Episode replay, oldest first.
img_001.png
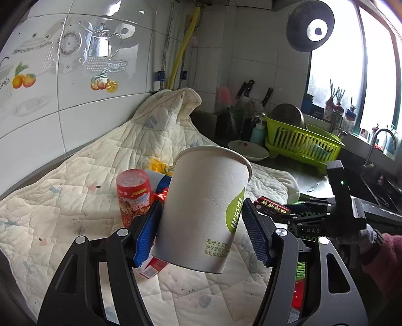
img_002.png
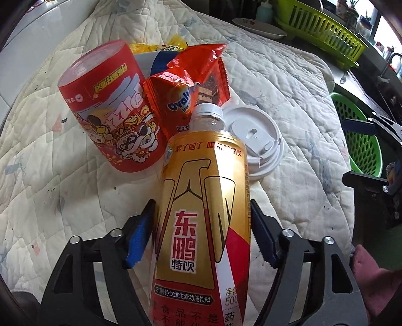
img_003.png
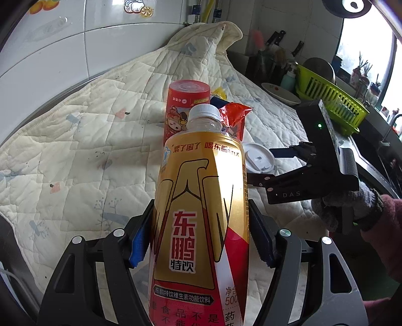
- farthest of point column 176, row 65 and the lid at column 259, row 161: Point column 176, row 65.
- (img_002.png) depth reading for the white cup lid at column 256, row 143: 14.9 cm.
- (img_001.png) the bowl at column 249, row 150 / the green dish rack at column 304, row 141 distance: 26.5 cm.
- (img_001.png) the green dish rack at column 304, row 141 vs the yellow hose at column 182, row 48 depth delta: 8.7 cm.
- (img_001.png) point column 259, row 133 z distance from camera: 72.8 cm.
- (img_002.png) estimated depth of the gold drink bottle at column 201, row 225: 7.6 cm.
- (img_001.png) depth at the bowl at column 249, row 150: 69.6 cm.
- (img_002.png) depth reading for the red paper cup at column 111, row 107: 8.0 cm.
